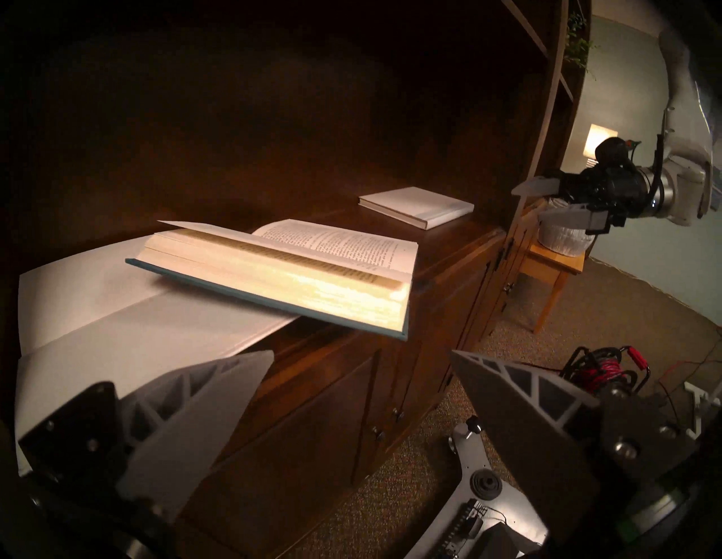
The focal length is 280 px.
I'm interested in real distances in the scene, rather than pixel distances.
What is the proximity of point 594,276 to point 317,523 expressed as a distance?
9.461 ft

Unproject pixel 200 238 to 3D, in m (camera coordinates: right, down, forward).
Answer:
(-0.137, -0.036, 0.225)

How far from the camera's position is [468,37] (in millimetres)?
458

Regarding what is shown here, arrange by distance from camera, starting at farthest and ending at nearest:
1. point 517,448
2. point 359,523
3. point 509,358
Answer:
point 509,358 > point 359,523 > point 517,448

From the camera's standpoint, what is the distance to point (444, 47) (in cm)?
55.7

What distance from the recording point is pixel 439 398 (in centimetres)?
100.3

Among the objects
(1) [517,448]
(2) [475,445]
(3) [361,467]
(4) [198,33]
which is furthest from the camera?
(2) [475,445]

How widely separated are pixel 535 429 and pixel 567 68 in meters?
1.29

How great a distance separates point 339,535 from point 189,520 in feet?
2.13

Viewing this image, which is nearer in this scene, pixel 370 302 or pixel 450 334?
pixel 370 302

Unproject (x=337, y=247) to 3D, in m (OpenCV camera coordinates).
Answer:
(-0.029, -0.045, 0.365)

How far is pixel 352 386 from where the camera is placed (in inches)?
14.19

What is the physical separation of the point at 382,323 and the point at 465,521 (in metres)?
0.79

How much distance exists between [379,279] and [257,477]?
0.28 meters

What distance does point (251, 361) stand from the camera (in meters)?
0.09

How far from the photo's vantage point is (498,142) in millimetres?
600

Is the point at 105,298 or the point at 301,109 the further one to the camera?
the point at 301,109

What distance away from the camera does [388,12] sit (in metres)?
0.41

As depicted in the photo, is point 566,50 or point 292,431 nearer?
point 292,431

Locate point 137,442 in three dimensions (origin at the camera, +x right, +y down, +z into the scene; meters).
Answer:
(-0.050, 0.036, 0.050)

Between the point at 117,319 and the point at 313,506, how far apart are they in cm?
52.7

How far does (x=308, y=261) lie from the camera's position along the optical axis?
0.21 metres

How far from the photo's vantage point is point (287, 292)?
0.647ft
